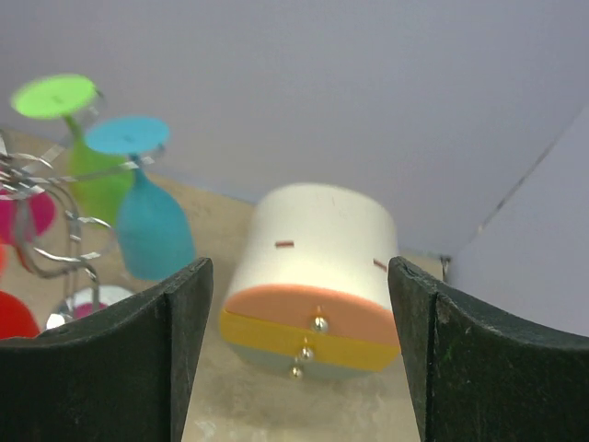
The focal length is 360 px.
Are my fingertips within 20 centimeters of the round white-and-orange drawer box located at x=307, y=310? Answer yes or no.
=> no
